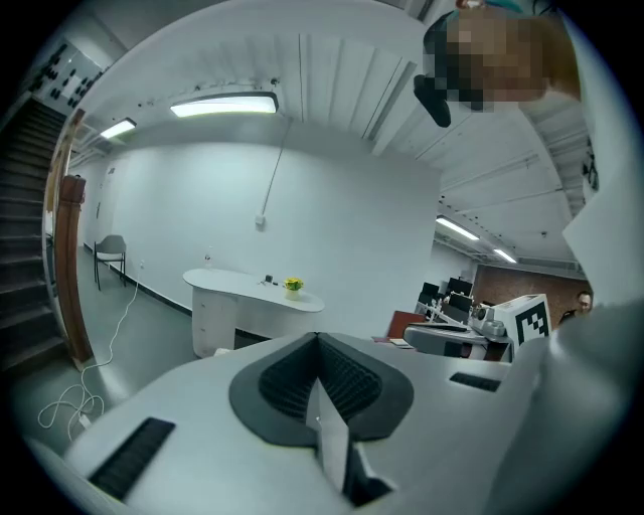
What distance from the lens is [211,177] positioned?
1374mm

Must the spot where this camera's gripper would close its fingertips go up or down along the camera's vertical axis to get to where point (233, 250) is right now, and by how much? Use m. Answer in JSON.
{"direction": "up", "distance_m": 0.121}

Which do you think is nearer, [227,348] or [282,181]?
[227,348]

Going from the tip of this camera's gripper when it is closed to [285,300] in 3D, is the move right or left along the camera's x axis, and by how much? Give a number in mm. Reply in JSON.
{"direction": "left", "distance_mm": 271}

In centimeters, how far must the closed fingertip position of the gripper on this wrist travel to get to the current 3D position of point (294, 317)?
108.5

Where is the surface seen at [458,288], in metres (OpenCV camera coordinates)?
(4.230, 0.946, 3.666)

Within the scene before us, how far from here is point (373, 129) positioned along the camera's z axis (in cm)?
128.2

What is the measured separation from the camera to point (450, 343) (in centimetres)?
12.8

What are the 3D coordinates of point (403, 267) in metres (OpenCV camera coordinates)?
(0.916, 0.107, 1.564)

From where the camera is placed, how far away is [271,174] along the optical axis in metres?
1.418

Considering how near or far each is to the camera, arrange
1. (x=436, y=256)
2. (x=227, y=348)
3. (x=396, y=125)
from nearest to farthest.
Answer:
(x=396, y=125)
(x=227, y=348)
(x=436, y=256)

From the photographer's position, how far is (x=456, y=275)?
387.3cm

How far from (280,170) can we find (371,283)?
1531mm

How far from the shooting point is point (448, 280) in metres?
3.860

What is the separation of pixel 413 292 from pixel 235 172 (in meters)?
2.410

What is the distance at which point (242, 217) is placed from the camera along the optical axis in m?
1.430

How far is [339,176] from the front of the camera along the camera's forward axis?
1.459 m

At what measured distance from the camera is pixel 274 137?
1.387m

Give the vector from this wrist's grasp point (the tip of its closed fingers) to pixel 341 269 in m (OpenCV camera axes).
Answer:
(0.205, 0.065, 1.414)

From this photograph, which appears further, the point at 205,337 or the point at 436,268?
the point at 436,268

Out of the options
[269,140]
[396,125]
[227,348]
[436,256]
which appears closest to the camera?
[396,125]

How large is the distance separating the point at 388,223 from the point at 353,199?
0.458 metres

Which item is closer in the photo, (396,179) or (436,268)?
(396,179)

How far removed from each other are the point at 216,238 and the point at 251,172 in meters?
0.796

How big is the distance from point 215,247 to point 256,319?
89.0 centimetres

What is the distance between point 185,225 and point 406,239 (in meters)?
2.517

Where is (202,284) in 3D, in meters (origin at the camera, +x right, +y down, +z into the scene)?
(-0.827, 0.188, 0.899)
